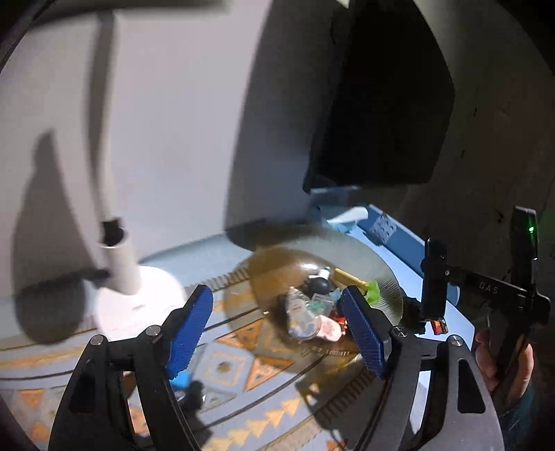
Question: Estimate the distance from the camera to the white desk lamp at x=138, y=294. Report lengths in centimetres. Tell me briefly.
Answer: 27.3 cm from the camera.

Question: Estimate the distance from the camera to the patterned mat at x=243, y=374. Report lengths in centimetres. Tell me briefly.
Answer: 23.8 cm from the camera.

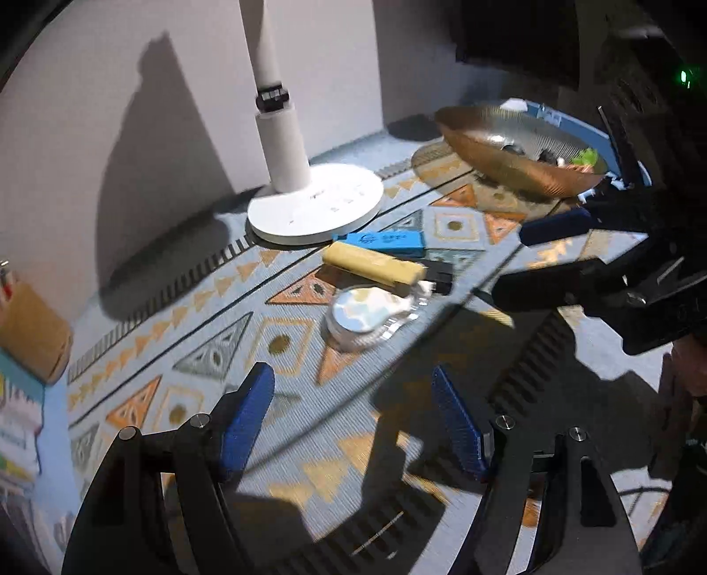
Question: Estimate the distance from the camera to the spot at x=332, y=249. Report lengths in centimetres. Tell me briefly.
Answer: 21.5 cm from the camera.

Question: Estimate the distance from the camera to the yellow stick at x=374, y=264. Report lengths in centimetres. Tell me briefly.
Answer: 19.6 cm from the camera.

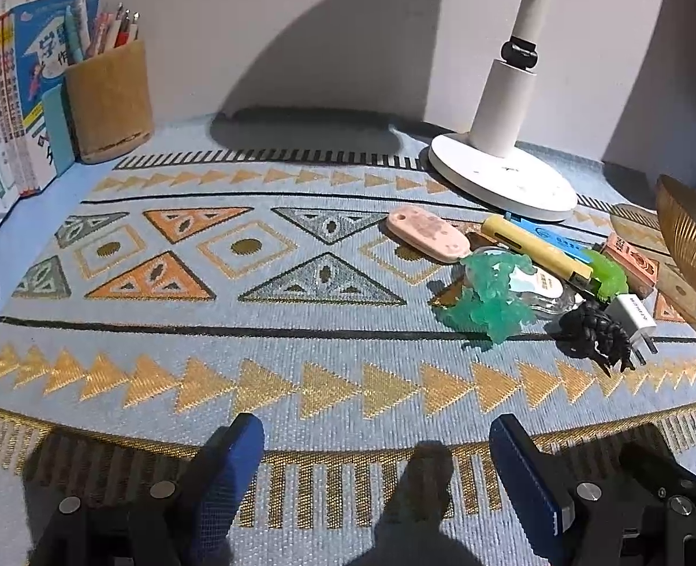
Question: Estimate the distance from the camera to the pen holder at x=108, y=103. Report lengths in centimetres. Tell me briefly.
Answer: 26.8 cm from the camera.

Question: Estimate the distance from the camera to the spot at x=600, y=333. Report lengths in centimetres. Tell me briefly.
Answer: 16.0 cm from the camera.

